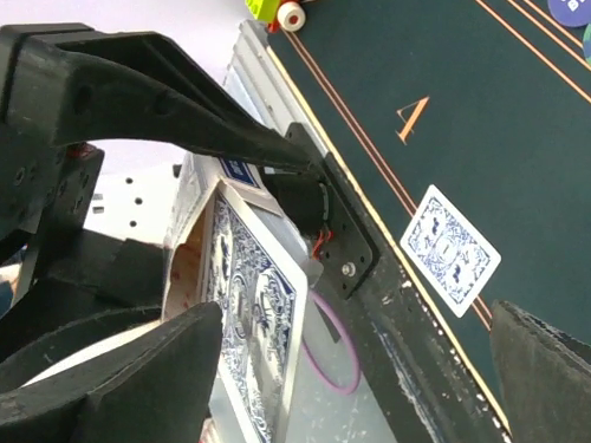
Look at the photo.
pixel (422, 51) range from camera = 40.8 centimeters
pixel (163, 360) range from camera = 10.3 centimeters
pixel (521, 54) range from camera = 32.8 centimeters
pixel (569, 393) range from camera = 8.4 centimeters
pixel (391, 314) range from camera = 44.6 centimeters
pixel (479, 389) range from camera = 36.2 centimeters
